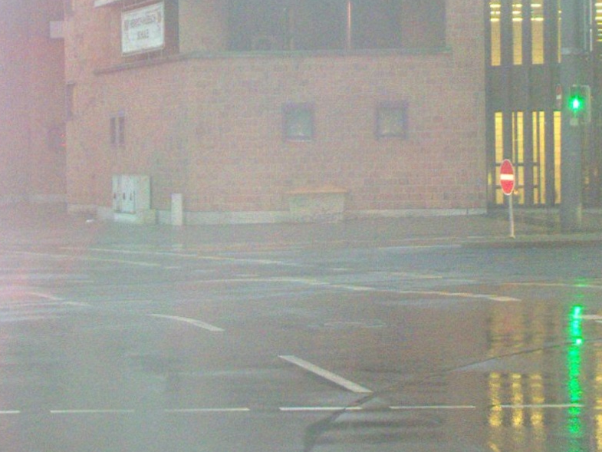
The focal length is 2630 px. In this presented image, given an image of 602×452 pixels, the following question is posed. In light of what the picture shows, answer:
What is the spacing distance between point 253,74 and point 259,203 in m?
3.36

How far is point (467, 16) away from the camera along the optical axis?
231 feet

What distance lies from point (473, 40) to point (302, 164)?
18.1 feet

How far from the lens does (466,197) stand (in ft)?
225

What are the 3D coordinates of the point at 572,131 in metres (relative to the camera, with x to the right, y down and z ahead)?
(7.03, -2.43, 68.34)

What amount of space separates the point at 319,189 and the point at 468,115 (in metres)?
4.53

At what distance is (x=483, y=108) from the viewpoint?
68.6m

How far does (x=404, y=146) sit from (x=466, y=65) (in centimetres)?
264

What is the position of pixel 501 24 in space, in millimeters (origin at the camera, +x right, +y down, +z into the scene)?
(5212, -5199, 68469)

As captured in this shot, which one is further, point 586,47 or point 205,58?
point 205,58

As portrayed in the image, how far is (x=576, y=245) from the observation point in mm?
43932

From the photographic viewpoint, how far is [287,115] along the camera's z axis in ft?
225

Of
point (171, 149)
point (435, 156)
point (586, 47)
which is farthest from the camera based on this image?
point (171, 149)

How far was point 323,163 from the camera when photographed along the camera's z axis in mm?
68732

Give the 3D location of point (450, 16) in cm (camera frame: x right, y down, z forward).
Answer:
(401, -557, 7054)

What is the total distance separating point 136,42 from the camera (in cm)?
7872

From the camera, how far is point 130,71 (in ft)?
257

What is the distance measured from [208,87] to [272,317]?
6.20m

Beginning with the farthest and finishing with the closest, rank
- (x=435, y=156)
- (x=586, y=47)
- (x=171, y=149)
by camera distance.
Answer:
(x=171, y=149)
(x=435, y=156)
(x=586, y=47)

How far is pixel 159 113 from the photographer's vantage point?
7461 cm

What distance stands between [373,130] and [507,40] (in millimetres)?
4166

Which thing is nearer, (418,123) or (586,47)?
(586,47)
